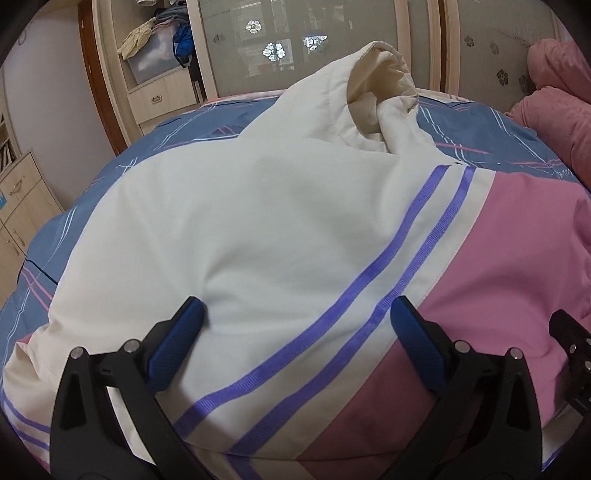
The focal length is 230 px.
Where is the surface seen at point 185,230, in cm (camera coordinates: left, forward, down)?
(6.1, 11.7, -0.3)

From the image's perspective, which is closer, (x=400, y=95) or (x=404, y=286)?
(x=404, y=286)

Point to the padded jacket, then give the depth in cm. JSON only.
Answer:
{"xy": [258, 229], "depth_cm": 11.4}

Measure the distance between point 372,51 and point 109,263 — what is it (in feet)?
1.266

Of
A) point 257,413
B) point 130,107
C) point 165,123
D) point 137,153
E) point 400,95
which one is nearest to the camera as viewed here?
point 257,413

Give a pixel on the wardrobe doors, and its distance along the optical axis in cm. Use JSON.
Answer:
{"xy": [314, 41], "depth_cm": 60.7}

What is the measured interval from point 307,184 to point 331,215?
0.069ft

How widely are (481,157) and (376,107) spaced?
0.206 m

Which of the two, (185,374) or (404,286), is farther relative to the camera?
(404,286)

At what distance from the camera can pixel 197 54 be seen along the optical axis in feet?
2.119

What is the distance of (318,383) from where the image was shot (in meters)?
0.081

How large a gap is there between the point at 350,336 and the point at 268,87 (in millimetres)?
941

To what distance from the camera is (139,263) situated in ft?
0.360

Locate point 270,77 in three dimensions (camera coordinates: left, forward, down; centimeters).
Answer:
(9.7, 73.9, -62.6)

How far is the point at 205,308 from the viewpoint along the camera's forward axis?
0.103 meters

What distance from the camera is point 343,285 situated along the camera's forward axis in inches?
4.17

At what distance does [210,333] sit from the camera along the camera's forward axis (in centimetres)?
9.6

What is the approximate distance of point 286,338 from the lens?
3.67 inches

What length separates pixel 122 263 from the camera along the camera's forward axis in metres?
0.108
